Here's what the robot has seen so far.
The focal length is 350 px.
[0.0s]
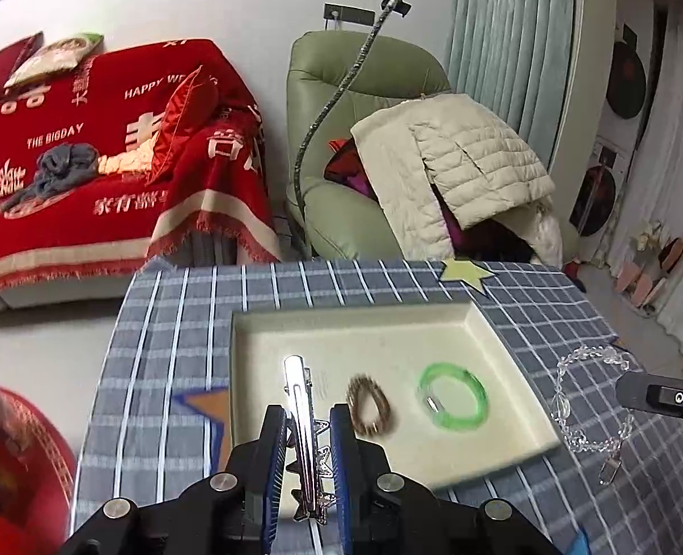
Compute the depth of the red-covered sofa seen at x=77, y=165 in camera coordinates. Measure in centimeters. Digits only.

96.8

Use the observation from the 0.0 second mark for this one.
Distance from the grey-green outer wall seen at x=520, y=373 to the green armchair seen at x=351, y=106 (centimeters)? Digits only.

111.4

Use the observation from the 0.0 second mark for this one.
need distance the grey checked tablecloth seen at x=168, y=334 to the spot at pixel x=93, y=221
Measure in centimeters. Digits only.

73.9

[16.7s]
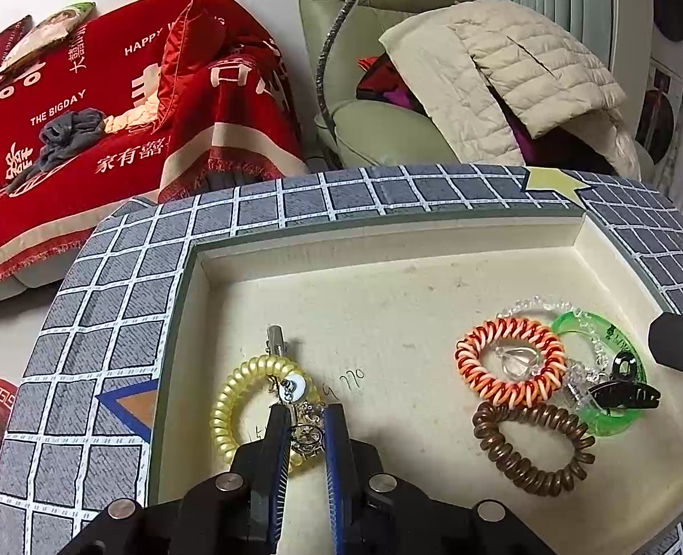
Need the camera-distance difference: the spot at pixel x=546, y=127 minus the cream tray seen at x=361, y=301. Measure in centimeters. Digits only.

26.4

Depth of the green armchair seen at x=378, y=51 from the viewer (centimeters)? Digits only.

88.7

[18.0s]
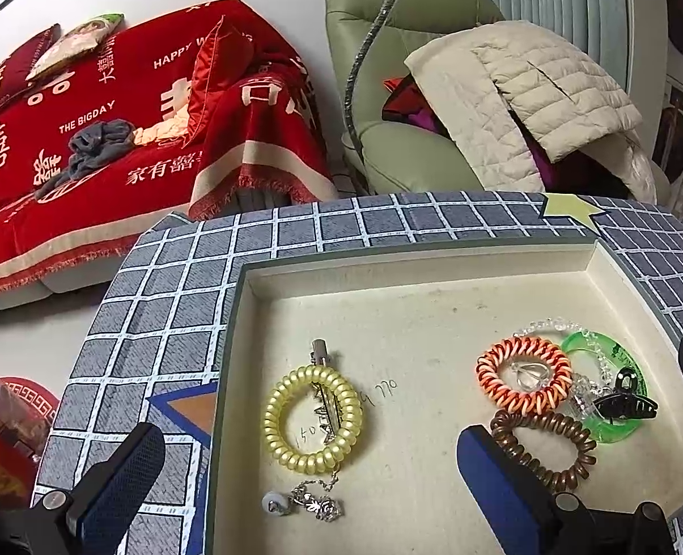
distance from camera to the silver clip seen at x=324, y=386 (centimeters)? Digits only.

17.2

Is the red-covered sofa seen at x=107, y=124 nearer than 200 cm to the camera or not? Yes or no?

Yes.

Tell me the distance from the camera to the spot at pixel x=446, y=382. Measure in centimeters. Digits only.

18.3

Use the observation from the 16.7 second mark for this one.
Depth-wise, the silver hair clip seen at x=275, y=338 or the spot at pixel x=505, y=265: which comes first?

silver hair clip seen at x=275, y=338

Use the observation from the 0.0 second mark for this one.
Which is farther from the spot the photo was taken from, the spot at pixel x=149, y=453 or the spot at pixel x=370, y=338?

spot at pixel x=370, y=338

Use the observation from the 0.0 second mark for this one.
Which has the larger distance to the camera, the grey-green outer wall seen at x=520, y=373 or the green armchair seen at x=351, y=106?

green armchair

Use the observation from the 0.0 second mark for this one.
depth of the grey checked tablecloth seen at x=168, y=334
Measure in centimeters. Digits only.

34.3

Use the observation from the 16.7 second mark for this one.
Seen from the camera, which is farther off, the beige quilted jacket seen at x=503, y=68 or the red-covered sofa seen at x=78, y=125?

red-covered sofa

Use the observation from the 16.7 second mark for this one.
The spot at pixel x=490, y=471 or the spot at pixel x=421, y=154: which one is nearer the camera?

spot at pixel x=490, y=471

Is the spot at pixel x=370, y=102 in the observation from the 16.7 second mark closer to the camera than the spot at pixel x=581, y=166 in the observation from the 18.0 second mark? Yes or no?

No.

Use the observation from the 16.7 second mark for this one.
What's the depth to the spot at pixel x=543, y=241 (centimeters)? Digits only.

23.5

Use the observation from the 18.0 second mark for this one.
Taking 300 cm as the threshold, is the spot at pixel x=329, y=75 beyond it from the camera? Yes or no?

No.

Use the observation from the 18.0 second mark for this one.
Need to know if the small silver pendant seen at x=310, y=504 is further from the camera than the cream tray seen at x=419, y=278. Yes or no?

No.

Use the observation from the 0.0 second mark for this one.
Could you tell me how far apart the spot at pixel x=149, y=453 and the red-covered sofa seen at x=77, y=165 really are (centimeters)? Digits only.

123.0

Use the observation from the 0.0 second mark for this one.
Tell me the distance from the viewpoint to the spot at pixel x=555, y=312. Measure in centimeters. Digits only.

48.7

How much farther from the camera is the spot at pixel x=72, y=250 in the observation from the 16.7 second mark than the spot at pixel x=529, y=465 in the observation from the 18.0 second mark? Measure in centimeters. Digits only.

68.1

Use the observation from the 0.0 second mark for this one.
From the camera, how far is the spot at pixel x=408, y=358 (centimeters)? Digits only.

36.2

